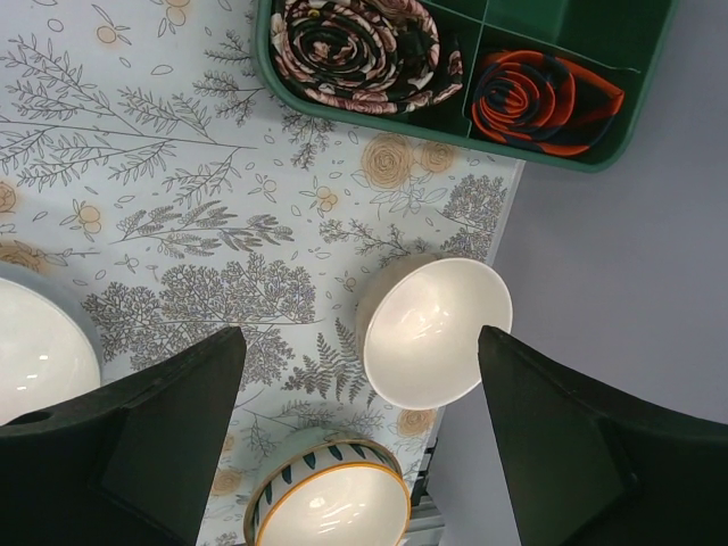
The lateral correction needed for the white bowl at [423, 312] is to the right.
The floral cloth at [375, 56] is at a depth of 25 cm.
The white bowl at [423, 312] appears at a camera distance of 36 cm.
